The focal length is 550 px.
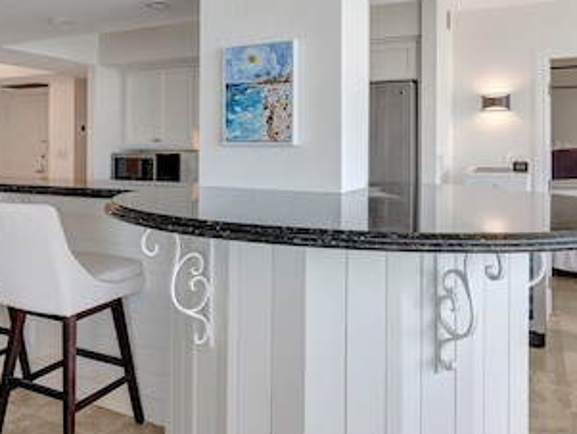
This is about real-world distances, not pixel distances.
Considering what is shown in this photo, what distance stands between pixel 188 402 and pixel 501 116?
3957 mm

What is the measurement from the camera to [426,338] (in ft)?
5.22

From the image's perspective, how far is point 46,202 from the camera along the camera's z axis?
8.79ft

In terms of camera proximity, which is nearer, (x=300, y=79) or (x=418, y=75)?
(x=300, y=79)

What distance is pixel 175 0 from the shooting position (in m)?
2.77

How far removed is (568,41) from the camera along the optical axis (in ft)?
15.1

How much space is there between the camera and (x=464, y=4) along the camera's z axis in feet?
15.2

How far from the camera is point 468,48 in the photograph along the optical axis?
4899 mm

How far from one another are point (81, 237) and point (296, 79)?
133cm

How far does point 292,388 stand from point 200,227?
1.94ft

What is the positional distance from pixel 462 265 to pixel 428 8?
2843mm

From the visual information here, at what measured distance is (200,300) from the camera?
1.84 metres

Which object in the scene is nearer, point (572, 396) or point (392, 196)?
point (392, 196)

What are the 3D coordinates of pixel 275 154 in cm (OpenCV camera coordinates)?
(-7, -27, 228)

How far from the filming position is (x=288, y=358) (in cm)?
160

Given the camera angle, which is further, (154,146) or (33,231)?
(154,146)

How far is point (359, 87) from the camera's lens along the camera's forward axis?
7.64 ft

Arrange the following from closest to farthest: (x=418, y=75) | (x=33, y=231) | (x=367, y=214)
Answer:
(x=367, y=214)
(x=33, y=231)
(x=418, y=75)

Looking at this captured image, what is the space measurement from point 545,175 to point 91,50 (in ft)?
13.7

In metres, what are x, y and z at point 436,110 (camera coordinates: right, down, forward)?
(1.03, -0.78, 4.02)

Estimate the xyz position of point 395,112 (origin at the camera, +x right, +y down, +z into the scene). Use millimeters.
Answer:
(764, -784, 4102)

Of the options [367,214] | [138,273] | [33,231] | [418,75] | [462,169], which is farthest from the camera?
[462,169]

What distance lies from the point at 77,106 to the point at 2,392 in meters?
5.10
